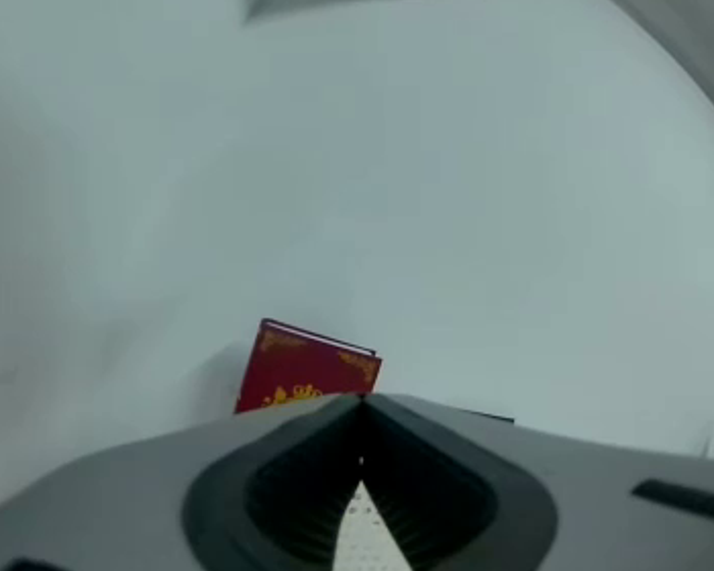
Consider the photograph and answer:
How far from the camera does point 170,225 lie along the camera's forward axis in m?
0.465

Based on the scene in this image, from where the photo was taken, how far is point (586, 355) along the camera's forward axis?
0.621 meters

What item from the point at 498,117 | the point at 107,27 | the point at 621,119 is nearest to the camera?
the point at 107,27

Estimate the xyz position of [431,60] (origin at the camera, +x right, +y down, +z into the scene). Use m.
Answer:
(0.167, -0.492, 0.559)

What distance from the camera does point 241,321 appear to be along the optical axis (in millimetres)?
487

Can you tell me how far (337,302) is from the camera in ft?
1.698

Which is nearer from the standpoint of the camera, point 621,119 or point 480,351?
point 480,351

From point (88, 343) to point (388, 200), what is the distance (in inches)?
23.03

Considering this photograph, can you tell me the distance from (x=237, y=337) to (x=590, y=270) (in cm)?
76.4

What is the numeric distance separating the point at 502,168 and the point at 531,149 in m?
0.108

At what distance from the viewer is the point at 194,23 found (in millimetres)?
378

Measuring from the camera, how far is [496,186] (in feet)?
1.905

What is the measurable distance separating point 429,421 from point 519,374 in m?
0.595

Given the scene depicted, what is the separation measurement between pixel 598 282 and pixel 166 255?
913 mm

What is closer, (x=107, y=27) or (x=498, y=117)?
(x=107, y=27)

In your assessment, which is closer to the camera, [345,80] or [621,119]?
[345,80]

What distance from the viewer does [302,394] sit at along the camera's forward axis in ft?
1.289

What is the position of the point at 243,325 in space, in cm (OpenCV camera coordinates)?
(-18.3, 6.7, 48.7)

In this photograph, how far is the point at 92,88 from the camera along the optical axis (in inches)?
12.63

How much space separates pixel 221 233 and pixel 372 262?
26.1cm

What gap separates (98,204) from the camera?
39.9 cm

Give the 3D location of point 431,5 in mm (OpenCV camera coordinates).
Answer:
(188, -685, 564)

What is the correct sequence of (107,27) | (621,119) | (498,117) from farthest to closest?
(621,119) → (498,117) → (107,27)
